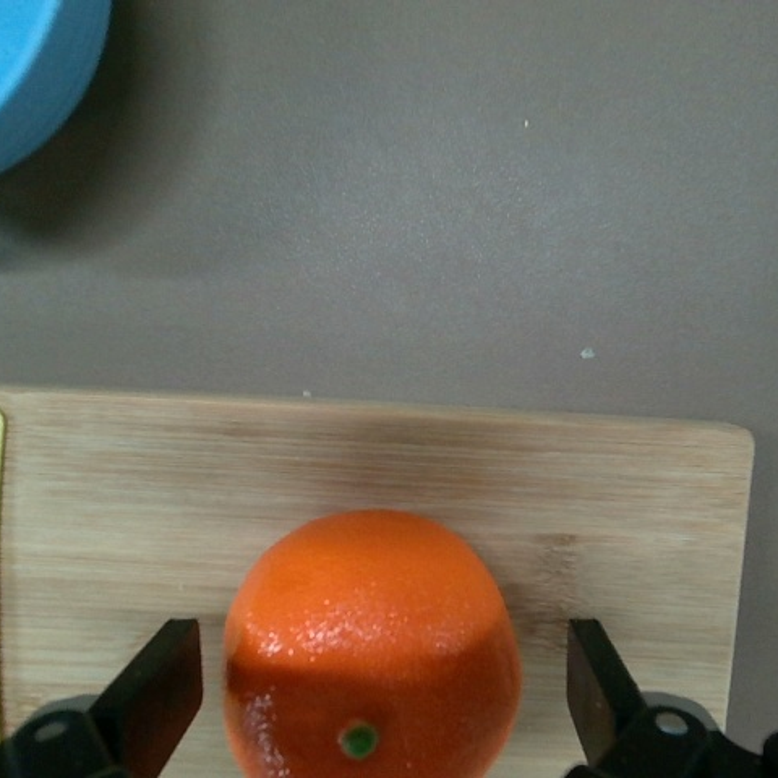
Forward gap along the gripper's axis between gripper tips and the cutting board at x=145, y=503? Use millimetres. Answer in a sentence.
Along the tool axis, the cutting board at x=145, y=503 sits beyond the tool tip by 26 millimetres.
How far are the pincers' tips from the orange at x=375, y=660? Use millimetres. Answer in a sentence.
From the end effector fingertips to the orange at x=375, y=660 it is 27 millimetres.
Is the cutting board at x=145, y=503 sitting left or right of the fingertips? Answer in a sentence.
The side of the gripper that the cutting board at x=145, y=503 is on is the left.
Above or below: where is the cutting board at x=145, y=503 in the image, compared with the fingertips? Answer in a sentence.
The cutting board at x=145, y=503 appears above the fingertips in the image.
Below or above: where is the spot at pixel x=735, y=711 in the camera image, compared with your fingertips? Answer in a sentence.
The spot at pixel x=735, y=711 appears below the fingertips in the camera image.
